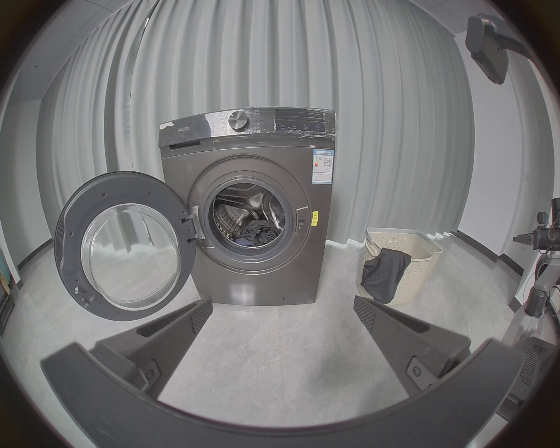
Question: How far back from the lens is the grey washing machine @ column 257, row 209?
Answer: Depth: 82.4 centimetres.

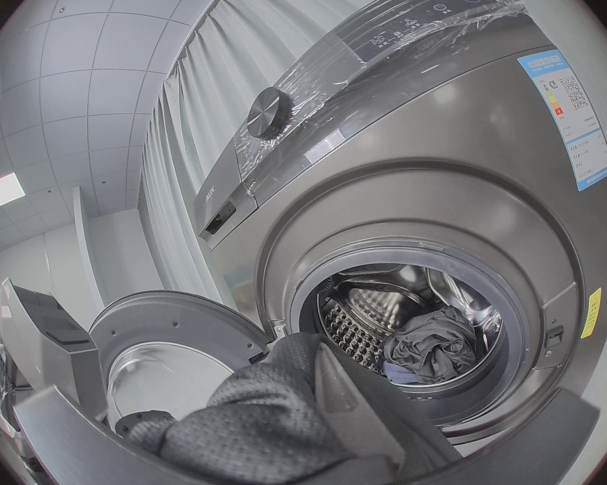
Question: How far back from the lens is the spot at column 176, row 229?
Answer: Depth: 154.6 centimetres.

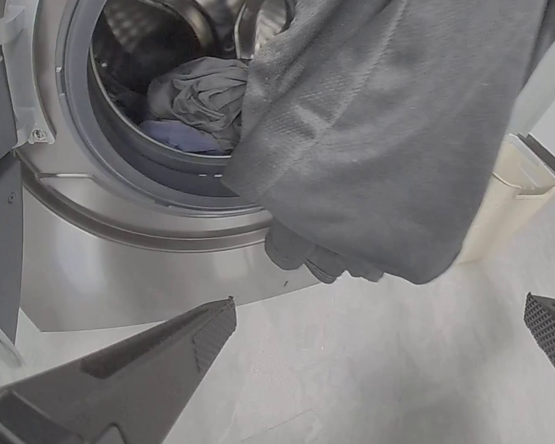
Question: How far back from the lens is the spot at column 421, row 408?
Answer: Depth: 57.2 centimetres.

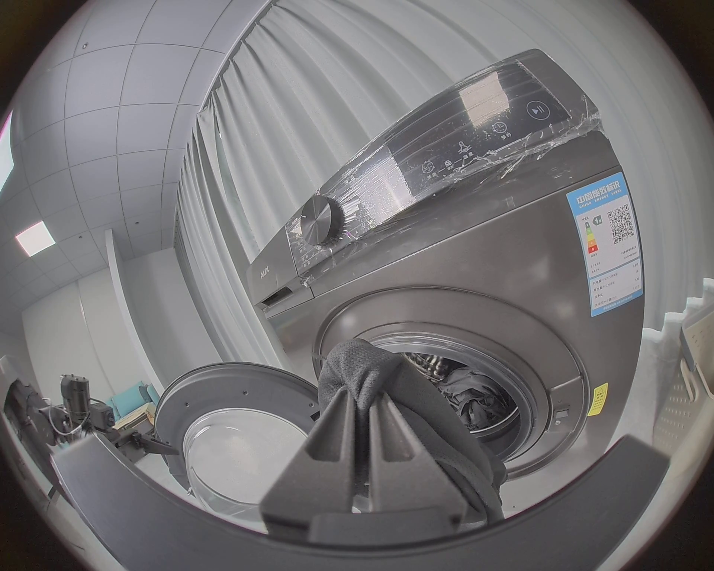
Question: How far back from the lens is the spot at column 235, row 149?
Answer: Depth: 109.7 centimetres.

